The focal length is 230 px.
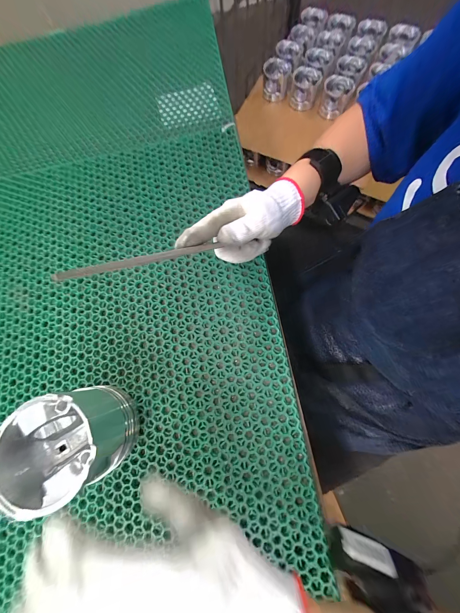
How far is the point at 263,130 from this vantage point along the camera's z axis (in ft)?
3.110

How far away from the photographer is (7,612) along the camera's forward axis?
24.3 cm

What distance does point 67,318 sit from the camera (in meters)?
0.316

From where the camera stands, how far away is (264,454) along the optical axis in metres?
0.263

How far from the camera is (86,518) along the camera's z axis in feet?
0.848

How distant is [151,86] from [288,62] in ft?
2.293

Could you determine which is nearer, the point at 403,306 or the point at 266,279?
the point at 403,306

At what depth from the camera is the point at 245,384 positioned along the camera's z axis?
282 mm

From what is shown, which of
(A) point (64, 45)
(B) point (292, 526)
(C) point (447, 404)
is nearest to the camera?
(C) point (447, 404)

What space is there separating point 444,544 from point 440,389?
0.837 m

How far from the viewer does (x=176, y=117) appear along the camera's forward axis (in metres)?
0.390

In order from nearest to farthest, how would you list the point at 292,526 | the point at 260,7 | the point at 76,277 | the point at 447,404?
the point at 447,404 < the point at 292,526 < the point at 76,277 < the point at 260,7

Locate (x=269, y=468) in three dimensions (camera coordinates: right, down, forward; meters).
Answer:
(0.044, 0.182, 0.259)

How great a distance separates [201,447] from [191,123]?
0.485m

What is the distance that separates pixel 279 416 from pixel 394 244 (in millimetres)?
218

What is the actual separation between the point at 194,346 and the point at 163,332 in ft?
0.146

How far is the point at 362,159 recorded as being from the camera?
312 mm

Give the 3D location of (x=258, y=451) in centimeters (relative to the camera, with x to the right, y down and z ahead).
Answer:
(3.2, 16.5, 26.4)

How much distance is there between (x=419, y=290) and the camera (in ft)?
0.657

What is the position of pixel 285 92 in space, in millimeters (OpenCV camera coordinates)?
(198, -764, 827)

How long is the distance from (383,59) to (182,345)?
115.2 cm

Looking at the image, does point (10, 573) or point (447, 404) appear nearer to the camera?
point (447, 404)

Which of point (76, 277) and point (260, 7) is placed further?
point (260, 7)
